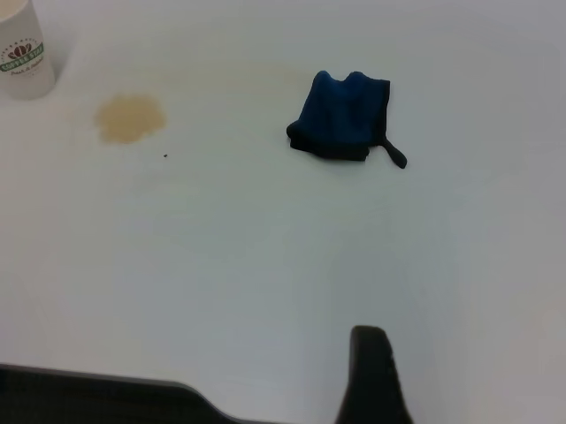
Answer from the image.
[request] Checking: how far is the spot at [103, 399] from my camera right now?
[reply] It's about 18.0 inches away.
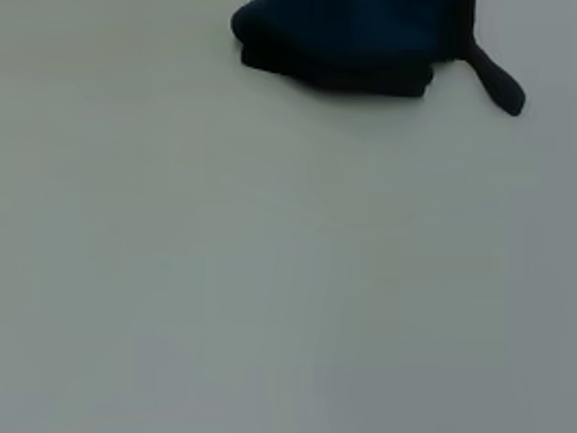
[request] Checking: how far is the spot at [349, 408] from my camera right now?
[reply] It's about 20.1 inches away.
